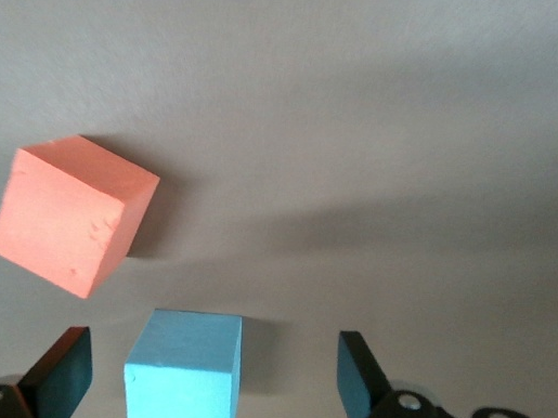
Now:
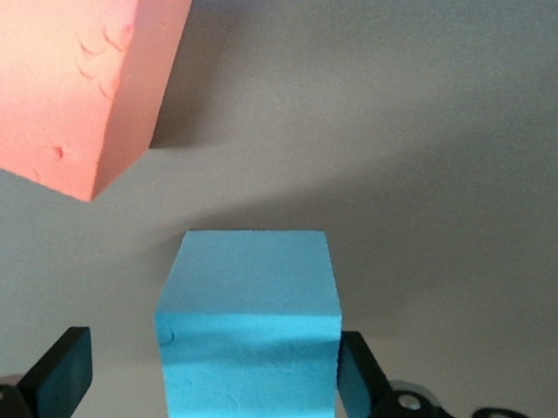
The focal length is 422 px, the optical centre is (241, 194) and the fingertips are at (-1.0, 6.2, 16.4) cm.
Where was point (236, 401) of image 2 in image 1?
out of view
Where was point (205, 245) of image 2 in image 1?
[163, 321]
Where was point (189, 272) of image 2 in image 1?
[149, 338]
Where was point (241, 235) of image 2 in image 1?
[187, 316]
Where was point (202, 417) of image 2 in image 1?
out of view
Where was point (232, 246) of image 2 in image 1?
[180, 323]
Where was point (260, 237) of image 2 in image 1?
[199, 318]
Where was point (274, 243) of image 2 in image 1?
[207, 323]
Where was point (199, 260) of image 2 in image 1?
[158, 331]
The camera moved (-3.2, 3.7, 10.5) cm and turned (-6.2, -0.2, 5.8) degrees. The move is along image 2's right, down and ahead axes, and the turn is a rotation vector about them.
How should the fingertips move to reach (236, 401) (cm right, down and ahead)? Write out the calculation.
In image 1: out of view, so can't triangulate
Depth by eye ≈ 14.6 cm
Right of the camera = (x − centre x) × depth / focal length = (236 − 241) × 14.6 / 422 = -0.2 cm
Down from the camera = (y − centre y) × depth / focal length = (401 − 194) × 14.6 / 422 = 7.2 cm
Offset = (right, down, depth) − fingertips = (-0.2, 7.2, 14.6) − (-1.0, 6.2, 16.4) = (0.8, 1.0, -1.8) cm
Would closing now pinch that exact spot? yes
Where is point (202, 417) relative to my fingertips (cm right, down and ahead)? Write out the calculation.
In image 1: out of view, so can't triangulate
Depth by eye ≈ 15.0 cm
Right of the camera = (x − centre x) × depth / focal length = (202 − 241) × 15.0 / 422 = -1.4 cm
Down from the camera = (y − centre y) × depth / focal length = (417 − 194) × 15.0 / 422 = 7.9 cm
Offset = (right, down, depth) − fingertips = (-1.4, 7.9, 15.0) − (-1.0, 6.2, 16.4) = (-0.4, 1.7, -1.4) cm
Would closing now pinch that exact spot? maybe
